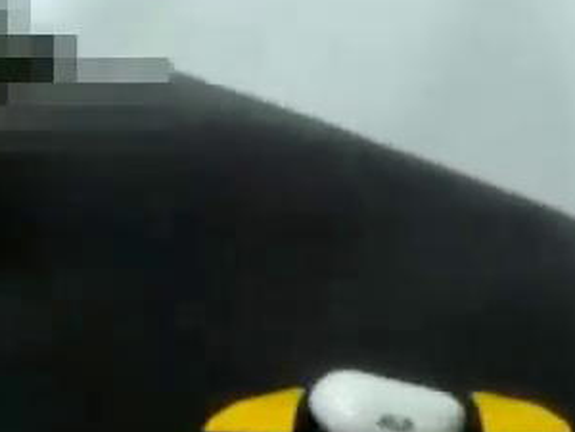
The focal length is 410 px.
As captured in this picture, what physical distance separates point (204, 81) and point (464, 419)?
700mm

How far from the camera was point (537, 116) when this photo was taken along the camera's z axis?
0.383 metres

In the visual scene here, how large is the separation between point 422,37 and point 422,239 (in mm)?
299

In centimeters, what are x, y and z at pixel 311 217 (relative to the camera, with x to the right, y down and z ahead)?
(1.7, 0.1, 28.2)

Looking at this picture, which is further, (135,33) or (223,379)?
(135,33)

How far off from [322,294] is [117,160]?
0.715 ft

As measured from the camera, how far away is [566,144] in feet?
1.213

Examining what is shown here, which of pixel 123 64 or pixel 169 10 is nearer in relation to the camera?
pixel 169 10

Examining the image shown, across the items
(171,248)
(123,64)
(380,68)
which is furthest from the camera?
(123,64)

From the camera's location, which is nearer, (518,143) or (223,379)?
(223,379)

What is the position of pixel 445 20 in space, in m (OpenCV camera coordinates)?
(0.179, -0.238, 0.420)

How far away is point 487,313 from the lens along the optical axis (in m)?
0.203

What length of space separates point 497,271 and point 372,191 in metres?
0.135

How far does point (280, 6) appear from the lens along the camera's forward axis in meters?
0.570

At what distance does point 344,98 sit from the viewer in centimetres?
54.3

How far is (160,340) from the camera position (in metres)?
0.161

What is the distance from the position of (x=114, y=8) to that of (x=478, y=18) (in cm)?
89.3

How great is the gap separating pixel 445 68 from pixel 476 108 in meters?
0.063

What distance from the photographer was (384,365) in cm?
16.4

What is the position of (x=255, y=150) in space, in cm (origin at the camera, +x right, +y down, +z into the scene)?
(-3.2, -6.3, 39.5)

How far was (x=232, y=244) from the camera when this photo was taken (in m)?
0.236

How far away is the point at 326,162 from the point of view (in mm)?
398

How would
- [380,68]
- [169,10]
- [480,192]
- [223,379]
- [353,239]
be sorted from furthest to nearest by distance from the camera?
1. [169,10]
2. [380,68]
3. [480,192]
4. [353,239]
5. [223,379]
